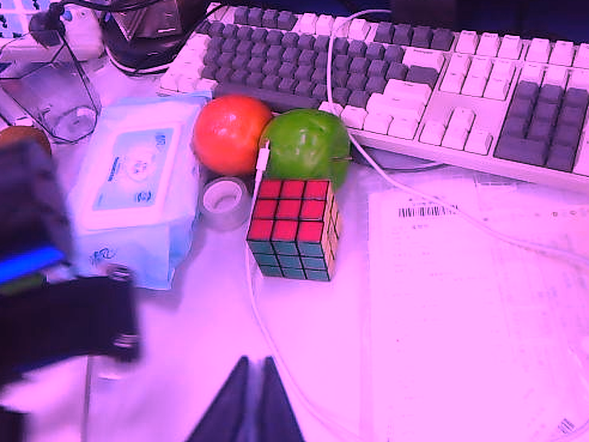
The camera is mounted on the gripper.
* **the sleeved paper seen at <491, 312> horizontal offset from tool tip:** right by 5.3 inches
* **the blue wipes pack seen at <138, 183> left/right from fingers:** left by 5.8 inches
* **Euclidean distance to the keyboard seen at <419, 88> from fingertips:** 16.8 inches
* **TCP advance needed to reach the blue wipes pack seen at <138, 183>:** 13.2 inches
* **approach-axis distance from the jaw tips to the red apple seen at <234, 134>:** 13.8 inches
